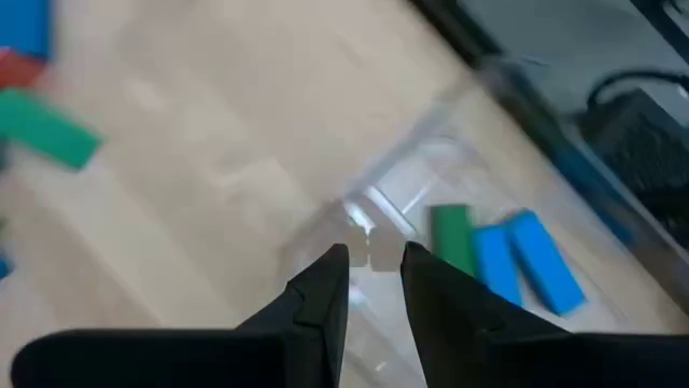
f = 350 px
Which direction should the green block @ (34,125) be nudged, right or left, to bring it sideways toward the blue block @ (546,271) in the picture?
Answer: right
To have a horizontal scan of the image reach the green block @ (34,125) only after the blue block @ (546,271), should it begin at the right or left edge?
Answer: right
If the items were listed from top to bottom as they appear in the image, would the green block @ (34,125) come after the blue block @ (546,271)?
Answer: no
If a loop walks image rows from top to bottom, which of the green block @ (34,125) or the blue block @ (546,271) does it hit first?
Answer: the green block
